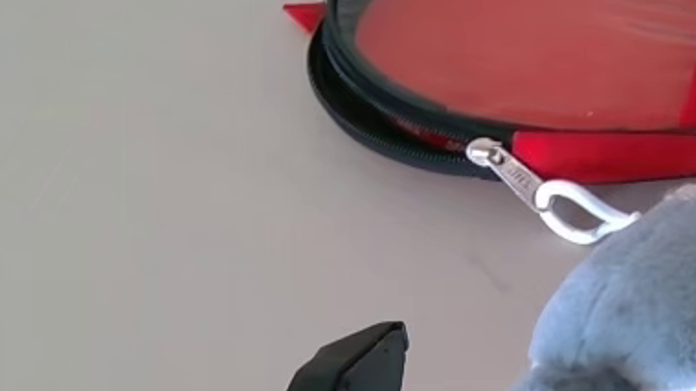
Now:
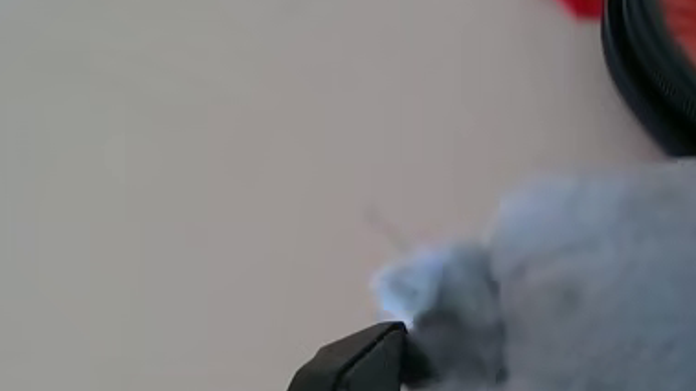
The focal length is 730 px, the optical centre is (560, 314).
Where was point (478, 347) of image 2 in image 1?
[561, 378]
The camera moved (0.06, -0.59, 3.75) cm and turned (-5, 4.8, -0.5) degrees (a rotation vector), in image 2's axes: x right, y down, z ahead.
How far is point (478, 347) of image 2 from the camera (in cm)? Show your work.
Same point in image 1: (561, 378)
Lens distortion: small
With the camera's turn undone = (561, 378) rotated by (5, -4.8, 0.5) degrees = (500, 314)
Shift in y = 314 - 347 = -33 px
Pixels from centre = 314 - 314 = 0 px
Depth = (focal length * move down - pixels from centre * move ahead) / shift = (730 * (-0.59) - 0 * 3.75) / (-33) = (-430.7 - 0) / (-33) = -430.7 / (-33) = 13.1 cm
